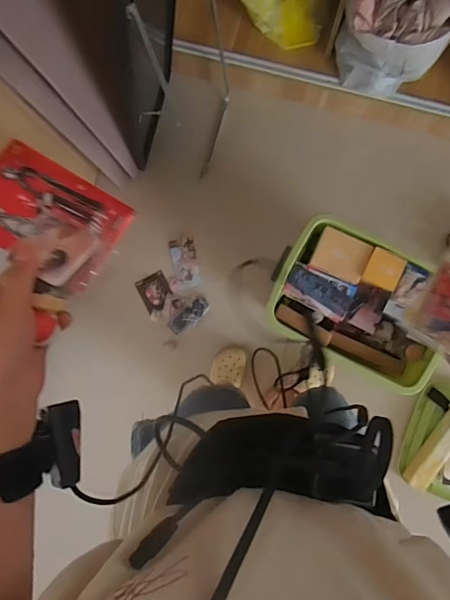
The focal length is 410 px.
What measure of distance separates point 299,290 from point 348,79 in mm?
675

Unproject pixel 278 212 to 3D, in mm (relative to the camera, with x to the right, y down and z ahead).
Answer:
(199, -323, 1506)

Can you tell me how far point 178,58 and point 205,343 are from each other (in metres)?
0.96

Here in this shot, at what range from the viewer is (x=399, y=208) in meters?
1.38

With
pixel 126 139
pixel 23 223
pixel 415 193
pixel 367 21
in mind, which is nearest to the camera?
pixel 23 223

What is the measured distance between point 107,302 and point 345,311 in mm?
774

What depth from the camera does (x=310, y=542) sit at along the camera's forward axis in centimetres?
23.7

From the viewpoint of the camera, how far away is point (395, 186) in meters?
1.36

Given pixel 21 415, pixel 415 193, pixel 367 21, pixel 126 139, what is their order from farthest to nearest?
pixel 415 193
pixel 126 139
pixel 367 21
pixel 21 415

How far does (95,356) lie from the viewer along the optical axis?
1375 millimetres

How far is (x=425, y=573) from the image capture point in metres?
0.21

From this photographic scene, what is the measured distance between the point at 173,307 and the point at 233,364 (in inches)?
10.64

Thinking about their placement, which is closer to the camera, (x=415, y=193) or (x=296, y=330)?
(x=296, y=330)

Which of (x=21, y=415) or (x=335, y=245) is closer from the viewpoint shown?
(x=21, y=415)

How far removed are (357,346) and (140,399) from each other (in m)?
0.71

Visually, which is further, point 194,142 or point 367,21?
point 194,142

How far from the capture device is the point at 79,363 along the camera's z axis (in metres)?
1.35

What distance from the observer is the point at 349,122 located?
4.325ft

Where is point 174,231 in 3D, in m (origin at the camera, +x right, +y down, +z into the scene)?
(-0.176, -0.243, 1.463)

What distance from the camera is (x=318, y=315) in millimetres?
1107

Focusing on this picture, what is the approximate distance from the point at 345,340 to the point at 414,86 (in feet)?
2.68

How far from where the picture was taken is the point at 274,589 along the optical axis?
0.617 ft

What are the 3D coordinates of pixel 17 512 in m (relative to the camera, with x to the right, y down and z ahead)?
(-0.150, 0.154, 0.307)
